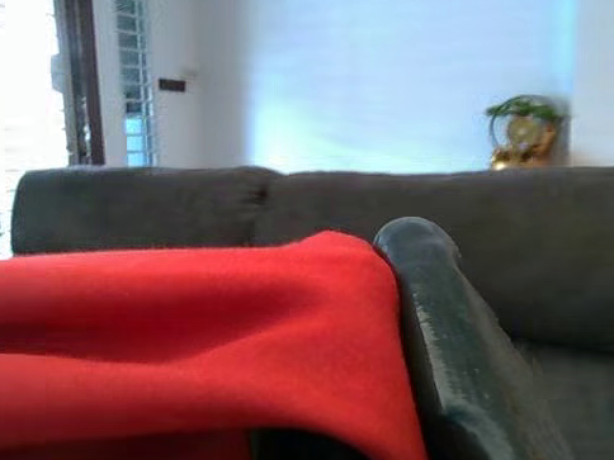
Of the two, pixel x=253, y=223 and pixel x=400, y=365, the one nearest the camera is pixel x=400, y=365.
Measured point to point, pixel x=400, y=365 and pixel x=300, y=336 are 0.013 m apart.
Measured from the camera, pixel x=265, y=297 is 0.064 m away.
The estimated depth of pixel x=300, y=336 from the camera is 0.062 m.
From where the picture was taken, pixel x=159, y=283 is about 0.068 m away.
